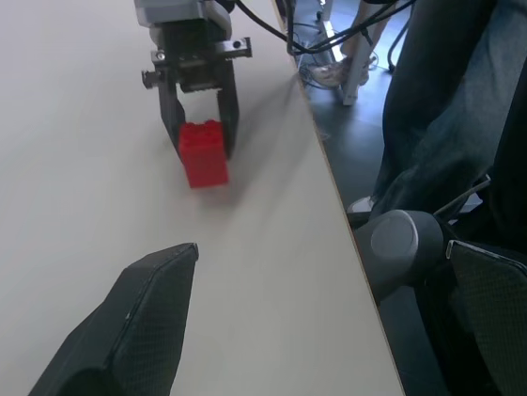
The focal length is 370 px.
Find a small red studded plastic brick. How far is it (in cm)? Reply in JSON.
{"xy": [202, 154], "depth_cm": 26.5}
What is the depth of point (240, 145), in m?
0.32
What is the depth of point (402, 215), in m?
0.46
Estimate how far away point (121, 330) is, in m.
0.06
